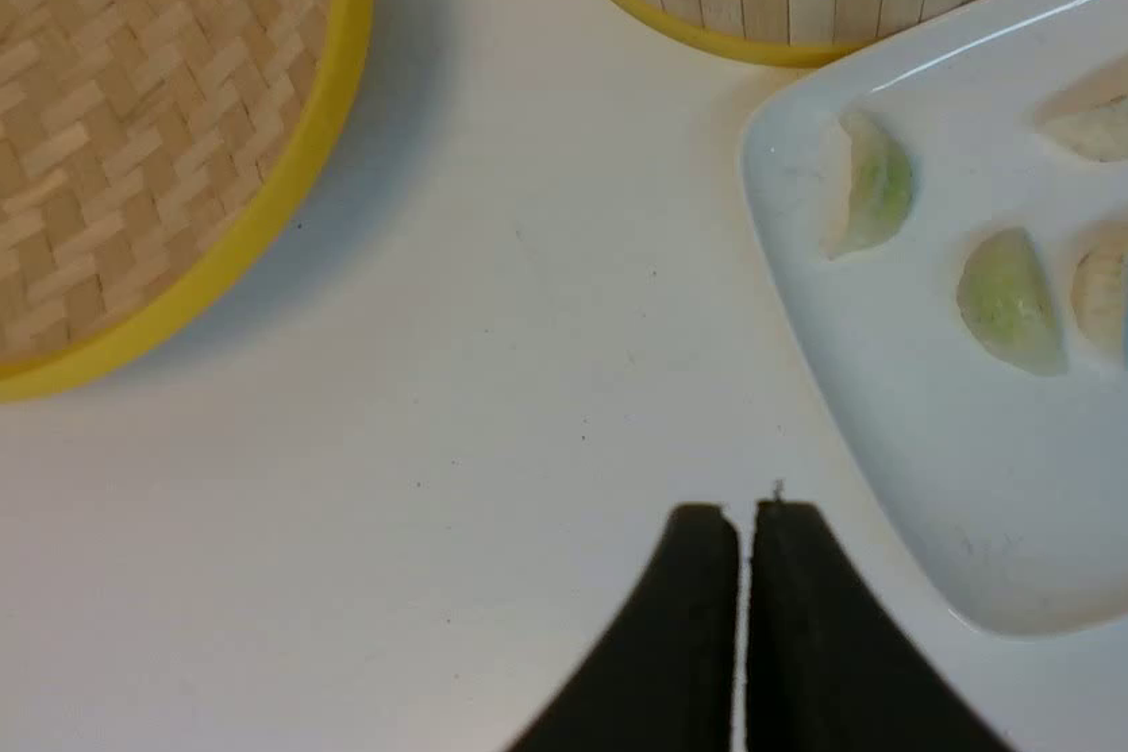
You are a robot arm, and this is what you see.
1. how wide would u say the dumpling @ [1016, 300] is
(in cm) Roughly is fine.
3 centimeters
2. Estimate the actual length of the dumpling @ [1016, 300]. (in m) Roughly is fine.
0.05 meters
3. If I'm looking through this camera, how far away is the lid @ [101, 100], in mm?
505 millimeters
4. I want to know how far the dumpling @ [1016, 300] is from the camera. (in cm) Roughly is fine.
45 centimeters
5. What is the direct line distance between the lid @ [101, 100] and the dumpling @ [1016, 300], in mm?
377 millimeters
